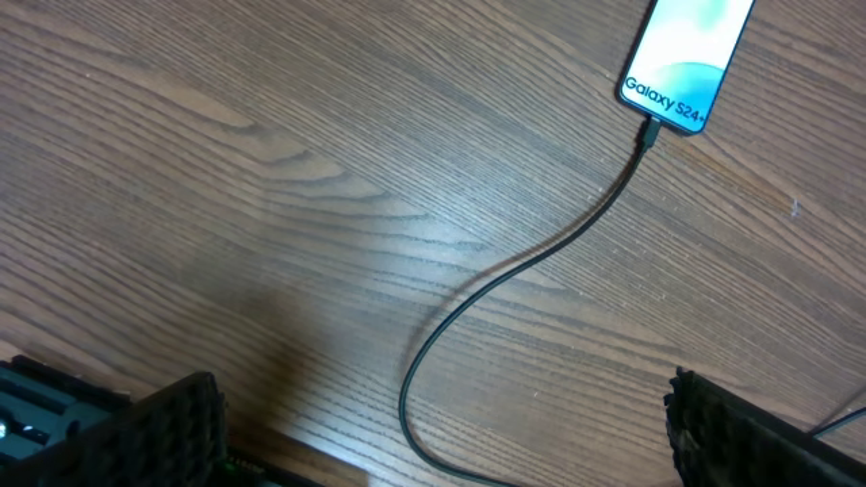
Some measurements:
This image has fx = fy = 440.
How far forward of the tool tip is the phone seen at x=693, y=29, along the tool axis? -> Close to 30.4 cm.
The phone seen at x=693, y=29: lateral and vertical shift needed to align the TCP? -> Roughly 20.0 cm right and 7.3 cm up.
